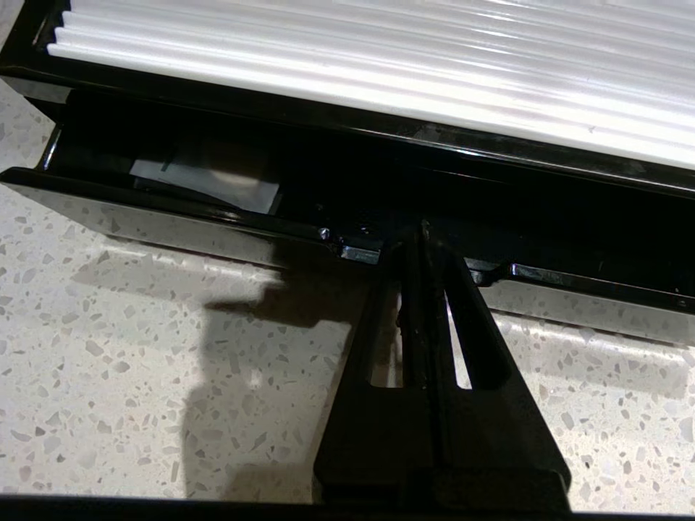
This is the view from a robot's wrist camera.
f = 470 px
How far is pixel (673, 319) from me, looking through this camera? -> It's about 4.5 inches away.
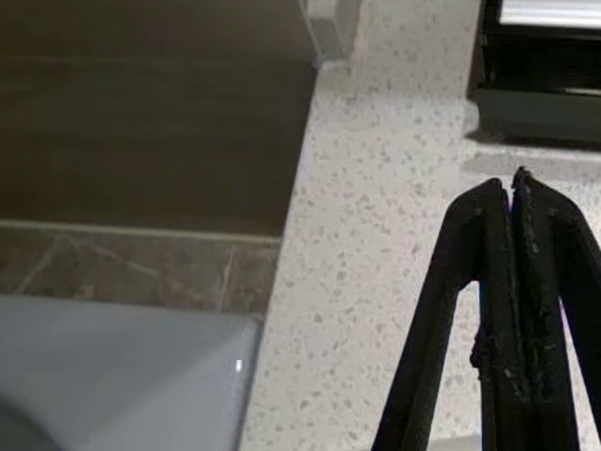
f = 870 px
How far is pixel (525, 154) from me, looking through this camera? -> It's about 17.7 inches away.
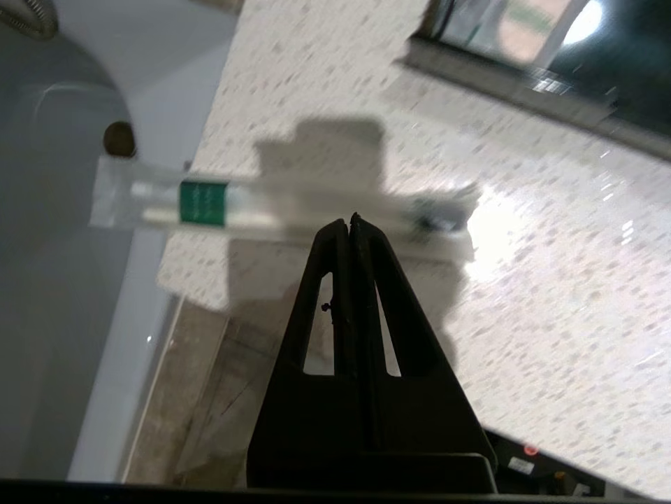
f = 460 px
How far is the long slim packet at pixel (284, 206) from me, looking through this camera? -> It's about 9.3 inches away.
